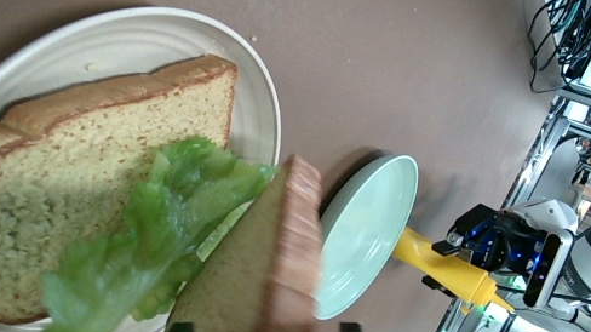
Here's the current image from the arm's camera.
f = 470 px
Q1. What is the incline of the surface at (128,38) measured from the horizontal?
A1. 40°

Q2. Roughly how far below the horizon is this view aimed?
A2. 31°

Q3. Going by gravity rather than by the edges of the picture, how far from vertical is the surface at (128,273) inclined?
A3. 65°

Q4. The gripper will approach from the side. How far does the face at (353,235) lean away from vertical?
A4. 89°

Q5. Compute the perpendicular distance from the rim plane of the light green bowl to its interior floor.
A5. 21 millimetres

